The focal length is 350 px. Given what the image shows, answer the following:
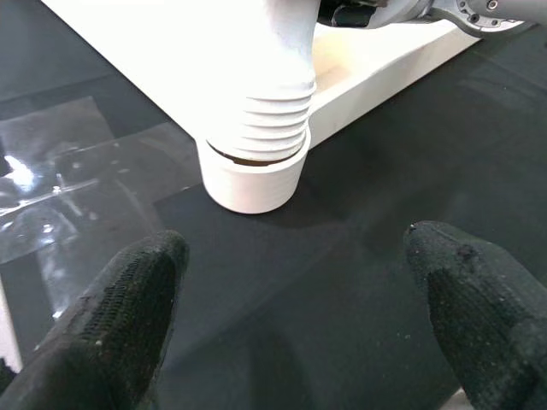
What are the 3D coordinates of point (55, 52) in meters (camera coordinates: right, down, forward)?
(-0.180, -0.128, 0.284)

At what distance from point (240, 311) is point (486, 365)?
0.410ft

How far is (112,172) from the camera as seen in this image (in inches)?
8.56

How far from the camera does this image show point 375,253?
8.04 inches

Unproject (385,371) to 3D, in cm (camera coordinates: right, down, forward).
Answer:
(5.2, 7.8, 16.5)

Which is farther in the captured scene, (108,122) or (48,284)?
(108,122)

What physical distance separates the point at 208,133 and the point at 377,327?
12.9cm

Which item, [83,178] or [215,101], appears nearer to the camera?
[215,101]

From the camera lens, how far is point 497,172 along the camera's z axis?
0.261m

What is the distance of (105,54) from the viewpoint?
0.282 meters

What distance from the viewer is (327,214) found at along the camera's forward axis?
0.216 metres

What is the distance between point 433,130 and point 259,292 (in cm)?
19.8

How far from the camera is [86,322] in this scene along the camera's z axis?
0.061 m

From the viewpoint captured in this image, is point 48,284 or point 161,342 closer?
point 161,342

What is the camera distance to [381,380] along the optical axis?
6.42 inches

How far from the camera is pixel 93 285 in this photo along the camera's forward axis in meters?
0.071

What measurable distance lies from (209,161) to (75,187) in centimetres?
9.3
